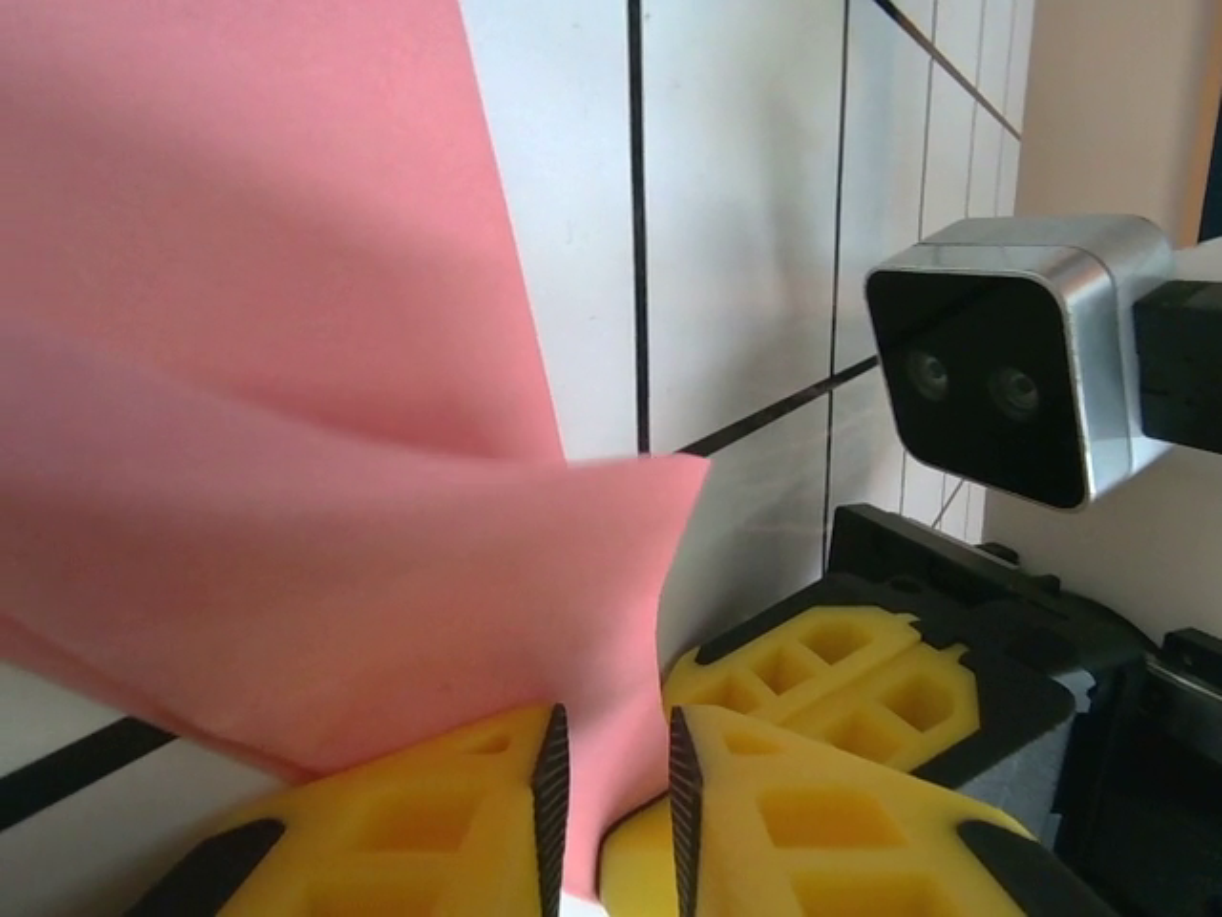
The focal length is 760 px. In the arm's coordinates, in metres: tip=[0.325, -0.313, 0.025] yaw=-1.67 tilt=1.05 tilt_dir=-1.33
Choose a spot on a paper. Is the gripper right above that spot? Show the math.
Paper: at (287, 478)
Where the gripper would land: (515, 704)
Gap right in the picture ≈ -0.033 m
Gap up in the picture ≈ 0.036 m
Picture right, in the arm's axes = (cos(yaw), sin(yaw)) = (cos(-1.67), sin(-1.67)) = (-0.099, -0.995)
Picture up, in the arm's axes = (-sin(yaw), cos(yaw)) = (0.995, -0.099)
Move = gap right · picture right + gap up · picture up = -0.033 · (-0.099, -0.995) + 0.036 · (0.995, -0.099) = (0.039, 0.029) m
New position = tip + move = (0.325, -0.313) + (0.039, 0.029) = (0.364, -0.284) m
Distance to move = √(0.039² + 0.029²) = 0.049 m
Lined up (within 0.02 m)? 0.049 ≥ 0.02, so no
